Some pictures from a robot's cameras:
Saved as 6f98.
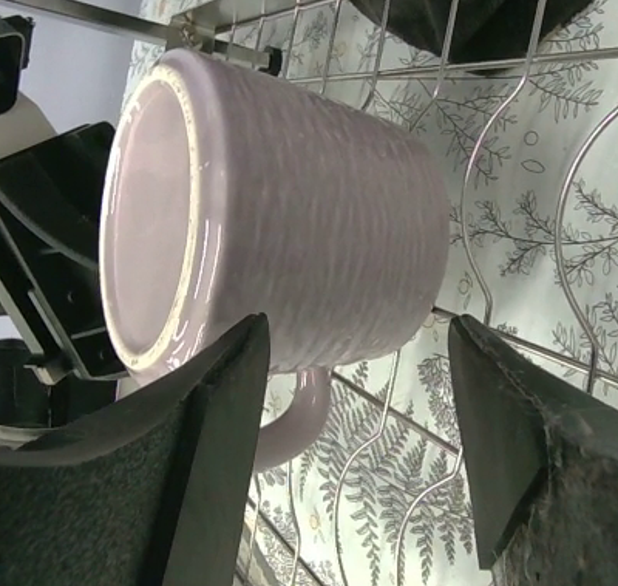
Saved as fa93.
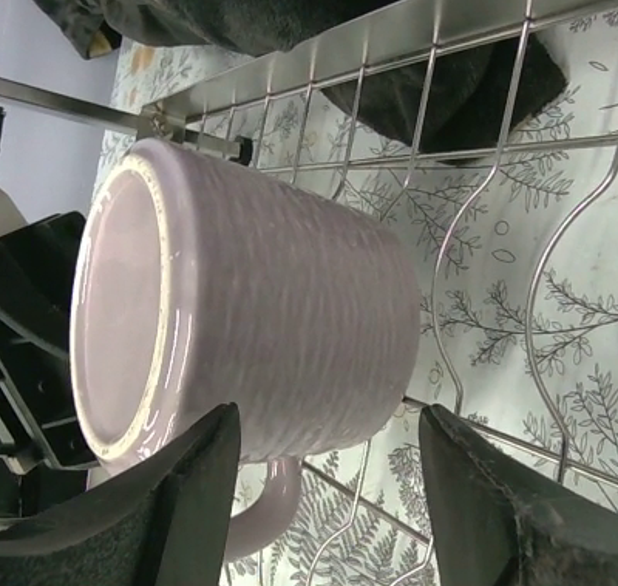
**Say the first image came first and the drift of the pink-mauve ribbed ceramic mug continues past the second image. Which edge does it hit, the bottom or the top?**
The bottom.

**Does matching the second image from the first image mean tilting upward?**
Yes.

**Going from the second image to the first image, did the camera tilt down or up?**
Down.

